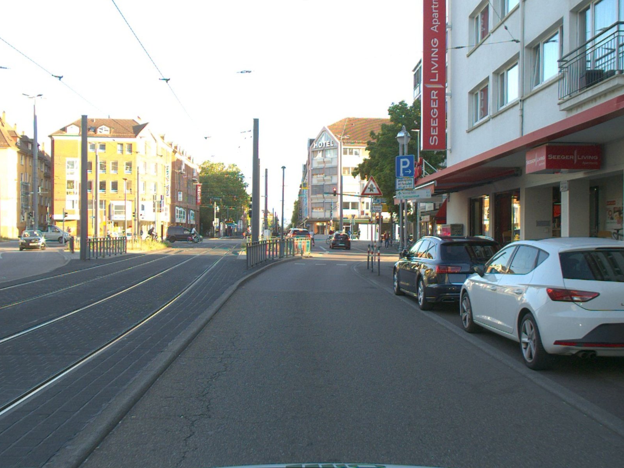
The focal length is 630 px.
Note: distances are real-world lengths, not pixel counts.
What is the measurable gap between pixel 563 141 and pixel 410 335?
6.74 m

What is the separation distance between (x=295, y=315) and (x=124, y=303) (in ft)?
11.9

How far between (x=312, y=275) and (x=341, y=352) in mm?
14480

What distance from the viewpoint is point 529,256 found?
776 centimetres

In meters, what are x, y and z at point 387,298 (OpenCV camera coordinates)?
(1.76, 1.46, 14.84)

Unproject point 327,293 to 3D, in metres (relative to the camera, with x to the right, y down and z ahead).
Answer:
(0.40, 1.43, 15.86)

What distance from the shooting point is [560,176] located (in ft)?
53.8

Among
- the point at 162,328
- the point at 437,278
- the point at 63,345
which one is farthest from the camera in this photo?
the point at 437,278

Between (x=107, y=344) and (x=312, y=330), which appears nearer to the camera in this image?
(x=107, y=344)

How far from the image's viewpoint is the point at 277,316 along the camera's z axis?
11491mm

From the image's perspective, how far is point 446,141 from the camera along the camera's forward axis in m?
27.3

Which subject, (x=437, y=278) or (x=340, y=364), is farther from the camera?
(x=437, y=278)

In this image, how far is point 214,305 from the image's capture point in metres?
12.3

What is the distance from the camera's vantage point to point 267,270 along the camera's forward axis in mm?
24674

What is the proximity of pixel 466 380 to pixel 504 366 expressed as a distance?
38.7 inches

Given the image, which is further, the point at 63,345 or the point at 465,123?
the point at 465,123

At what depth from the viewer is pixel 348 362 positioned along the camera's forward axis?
24.6 ft

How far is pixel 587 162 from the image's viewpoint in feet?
45.5

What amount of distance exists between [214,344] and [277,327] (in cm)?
171

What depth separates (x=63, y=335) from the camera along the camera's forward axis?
8.83 meters

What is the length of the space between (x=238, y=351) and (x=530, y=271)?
3.77 m

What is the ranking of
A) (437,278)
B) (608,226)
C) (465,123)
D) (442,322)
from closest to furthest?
(442,322)
(437,278)
(608,226)
(465,123)

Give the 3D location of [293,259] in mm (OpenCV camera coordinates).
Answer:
(-967, 1235, 32543)
